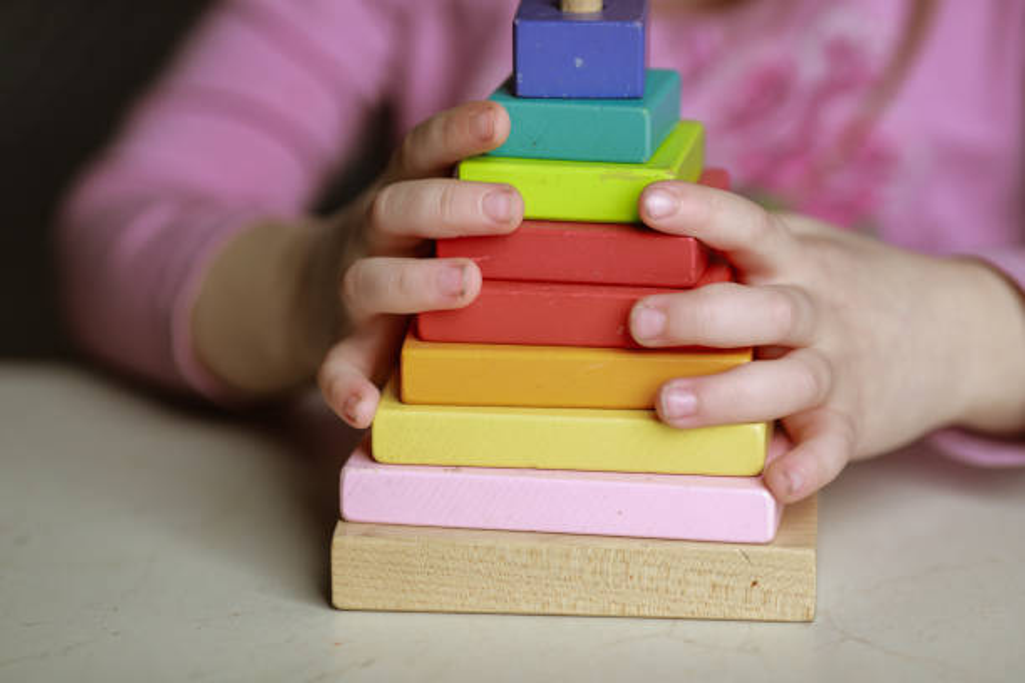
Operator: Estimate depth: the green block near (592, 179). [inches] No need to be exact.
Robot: About 16 inches from the camera.
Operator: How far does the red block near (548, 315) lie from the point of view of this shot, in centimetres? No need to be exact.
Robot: Roughly 40 centimetres from the viewpoint.
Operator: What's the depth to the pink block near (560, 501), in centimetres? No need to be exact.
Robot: About 40 centimetres from the camera.
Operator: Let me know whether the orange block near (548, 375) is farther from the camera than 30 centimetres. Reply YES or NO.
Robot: YES
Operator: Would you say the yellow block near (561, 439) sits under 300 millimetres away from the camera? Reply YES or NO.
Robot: NO
